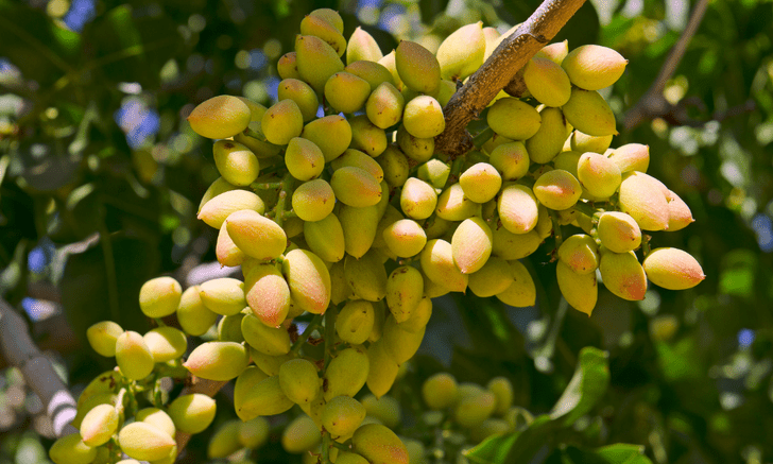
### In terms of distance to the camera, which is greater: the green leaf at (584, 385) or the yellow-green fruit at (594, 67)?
The green leaf.

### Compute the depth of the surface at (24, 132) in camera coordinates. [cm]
Roughly 48.3cm.

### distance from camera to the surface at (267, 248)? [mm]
Roughly 277mm.

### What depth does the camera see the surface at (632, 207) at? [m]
Roughly 0.285m.

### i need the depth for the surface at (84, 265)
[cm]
Roughly 45.5cm.

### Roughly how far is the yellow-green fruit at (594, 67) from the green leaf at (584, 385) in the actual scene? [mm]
Roughly 164mm.

